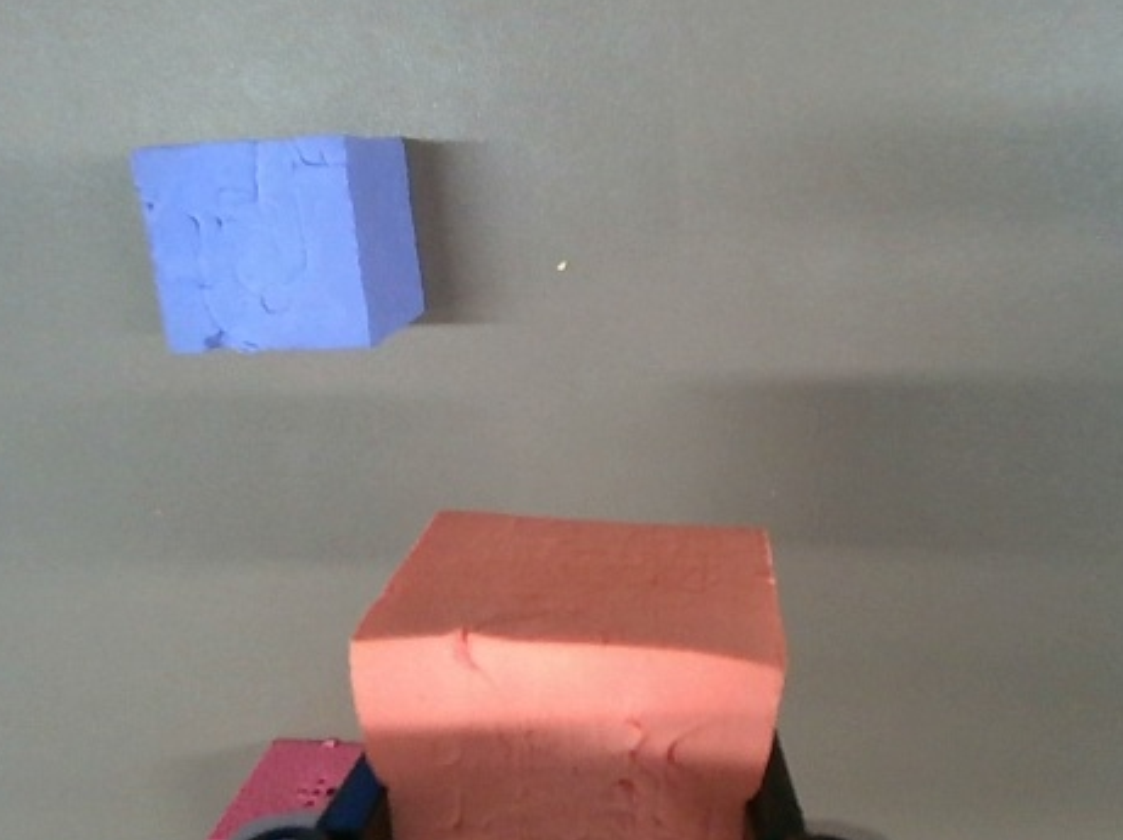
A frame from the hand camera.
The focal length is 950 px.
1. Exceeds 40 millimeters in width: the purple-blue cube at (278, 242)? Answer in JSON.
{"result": true}
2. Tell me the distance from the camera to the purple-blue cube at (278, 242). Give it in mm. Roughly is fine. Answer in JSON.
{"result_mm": 263}
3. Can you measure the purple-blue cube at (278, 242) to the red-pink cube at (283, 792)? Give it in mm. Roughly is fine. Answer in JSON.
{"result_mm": 215}
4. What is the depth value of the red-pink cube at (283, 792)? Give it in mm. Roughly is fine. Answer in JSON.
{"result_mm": 359}
